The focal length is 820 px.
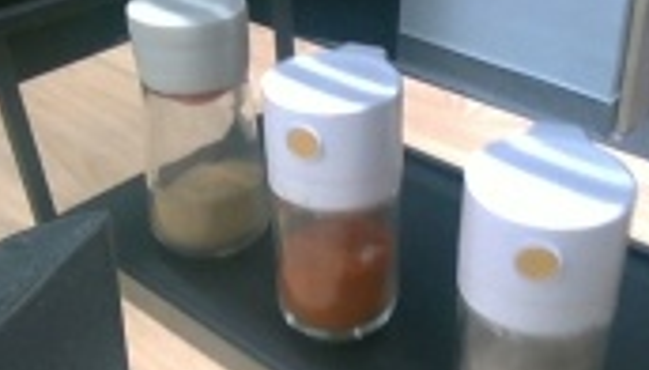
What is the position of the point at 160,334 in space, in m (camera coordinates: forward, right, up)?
(0.458, -0.087, -0.081)

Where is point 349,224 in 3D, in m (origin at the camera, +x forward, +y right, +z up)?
(0.361, 0.012, -0.017)

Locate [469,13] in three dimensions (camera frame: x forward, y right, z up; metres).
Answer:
(2.061, 0.372, 0.436)

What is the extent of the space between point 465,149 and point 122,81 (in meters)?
0.311

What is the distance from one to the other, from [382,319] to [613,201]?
16.3 centimetres

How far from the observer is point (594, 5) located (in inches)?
71.54

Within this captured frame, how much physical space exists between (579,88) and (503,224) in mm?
1769

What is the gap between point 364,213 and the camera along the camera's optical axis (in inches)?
14.15

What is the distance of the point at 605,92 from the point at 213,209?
161.9cm

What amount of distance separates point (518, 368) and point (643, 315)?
14.4 cm

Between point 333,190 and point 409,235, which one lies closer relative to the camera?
point 333,190

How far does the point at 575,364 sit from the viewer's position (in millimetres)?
299

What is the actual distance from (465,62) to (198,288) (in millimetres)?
1743

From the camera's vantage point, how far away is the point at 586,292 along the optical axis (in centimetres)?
27.9

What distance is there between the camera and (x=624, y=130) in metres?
1.910

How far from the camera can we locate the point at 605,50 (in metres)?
1.842

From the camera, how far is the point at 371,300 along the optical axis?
0.390 meters

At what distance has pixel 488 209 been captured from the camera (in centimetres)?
27.6

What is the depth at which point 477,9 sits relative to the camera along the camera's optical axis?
2039 mm
